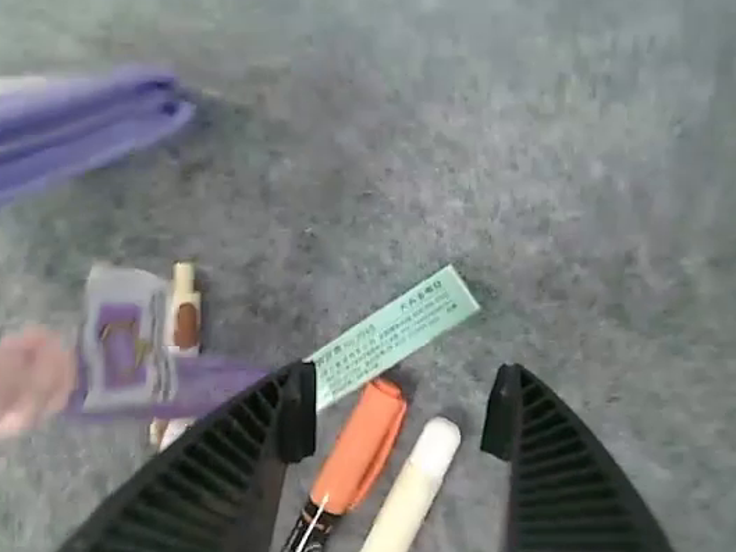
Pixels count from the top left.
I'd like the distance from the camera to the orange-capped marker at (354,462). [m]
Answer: 0.185 m.
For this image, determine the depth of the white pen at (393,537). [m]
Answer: 0.181 m.
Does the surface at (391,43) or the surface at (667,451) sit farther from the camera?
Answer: The surface at (391,43).
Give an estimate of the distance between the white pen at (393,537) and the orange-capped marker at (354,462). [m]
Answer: 0.024 m.
